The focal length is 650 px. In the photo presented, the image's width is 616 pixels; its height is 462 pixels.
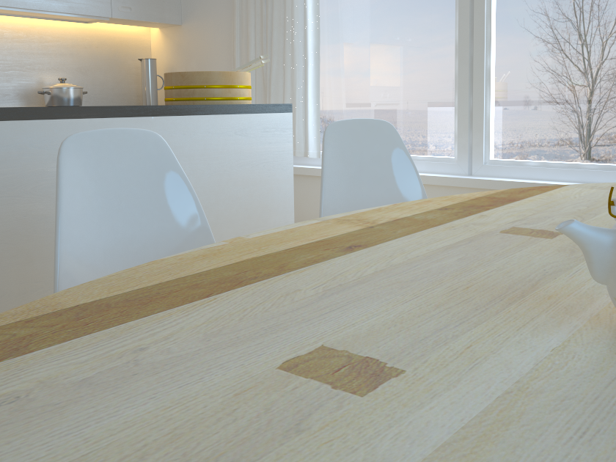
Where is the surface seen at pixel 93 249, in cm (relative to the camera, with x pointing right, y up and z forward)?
(-43, -4, 132)

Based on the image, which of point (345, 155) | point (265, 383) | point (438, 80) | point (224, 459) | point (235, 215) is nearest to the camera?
point (224, 459)

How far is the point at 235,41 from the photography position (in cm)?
431

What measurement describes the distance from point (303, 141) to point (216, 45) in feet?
3.59

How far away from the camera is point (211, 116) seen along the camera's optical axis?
2.49 meters

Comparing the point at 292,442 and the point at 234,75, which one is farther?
the point at 234,75

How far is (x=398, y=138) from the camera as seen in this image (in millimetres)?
2001

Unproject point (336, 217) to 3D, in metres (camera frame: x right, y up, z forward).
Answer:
(0.05, 0.03, 1.26)

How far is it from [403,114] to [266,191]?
134cm

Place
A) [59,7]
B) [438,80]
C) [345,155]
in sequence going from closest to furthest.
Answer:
[345,155] → [438,80] → [59,7]

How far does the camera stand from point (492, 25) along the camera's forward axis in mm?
3320

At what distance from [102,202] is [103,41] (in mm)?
3768

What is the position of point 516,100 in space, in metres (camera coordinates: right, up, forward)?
(1.08, 0.68, 3.31)

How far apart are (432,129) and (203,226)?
2414 millimetres

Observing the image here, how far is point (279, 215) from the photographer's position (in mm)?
2851

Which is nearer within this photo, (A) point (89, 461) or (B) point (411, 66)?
(A) point (89, 461)

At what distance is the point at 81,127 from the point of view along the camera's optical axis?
6.82 ft

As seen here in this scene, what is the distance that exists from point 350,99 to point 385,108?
0.88ft

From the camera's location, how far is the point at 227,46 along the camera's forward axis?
448cm

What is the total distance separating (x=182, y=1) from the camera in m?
4.71

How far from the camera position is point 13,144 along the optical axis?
1.92 m

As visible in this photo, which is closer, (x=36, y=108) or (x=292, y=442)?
(x=292, y=442)

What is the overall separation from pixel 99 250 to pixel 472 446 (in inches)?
41.5
